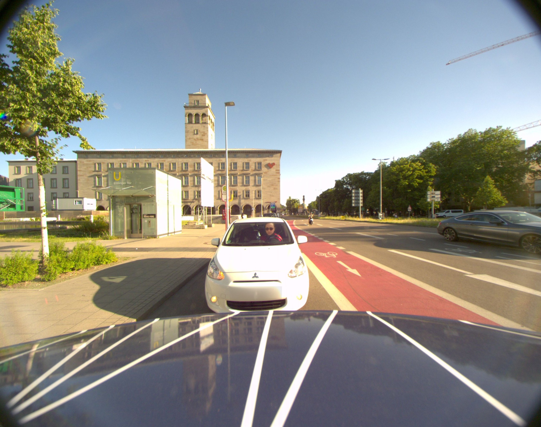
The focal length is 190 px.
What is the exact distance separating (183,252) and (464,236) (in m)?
11.9

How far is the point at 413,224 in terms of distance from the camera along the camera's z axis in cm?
1798

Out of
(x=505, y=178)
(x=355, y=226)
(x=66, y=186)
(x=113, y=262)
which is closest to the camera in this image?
(x=113, y=262)

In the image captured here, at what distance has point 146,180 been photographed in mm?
11211

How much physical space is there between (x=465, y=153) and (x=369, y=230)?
64322mm

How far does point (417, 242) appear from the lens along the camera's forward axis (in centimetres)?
955

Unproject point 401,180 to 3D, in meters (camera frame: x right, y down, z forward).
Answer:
(37.13, -10.06, 54.43)

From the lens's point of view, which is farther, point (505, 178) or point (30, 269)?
point (505, 178)

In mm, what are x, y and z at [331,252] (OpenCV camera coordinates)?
(2504, 1534, 7975)

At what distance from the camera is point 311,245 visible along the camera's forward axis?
9.68 m

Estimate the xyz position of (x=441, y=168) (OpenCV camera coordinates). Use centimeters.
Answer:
(4783, -1325, 5358)

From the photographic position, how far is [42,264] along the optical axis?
18.2 ft

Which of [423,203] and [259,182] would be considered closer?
[423,203]

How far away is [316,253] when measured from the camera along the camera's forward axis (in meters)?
7.68

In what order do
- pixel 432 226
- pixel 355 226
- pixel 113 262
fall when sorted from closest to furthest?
pixel 113 262 → pixel 432 226 → pixel 355 226

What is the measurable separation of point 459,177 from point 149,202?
234 feet

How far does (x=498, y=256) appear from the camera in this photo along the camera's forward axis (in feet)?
21.0

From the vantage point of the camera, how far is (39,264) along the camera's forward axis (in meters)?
4.94

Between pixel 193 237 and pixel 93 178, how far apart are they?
63664 mm

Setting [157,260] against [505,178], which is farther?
[505,178]

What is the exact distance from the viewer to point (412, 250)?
25.4 ft

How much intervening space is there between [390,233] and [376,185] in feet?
186

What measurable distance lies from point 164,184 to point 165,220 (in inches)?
91.3
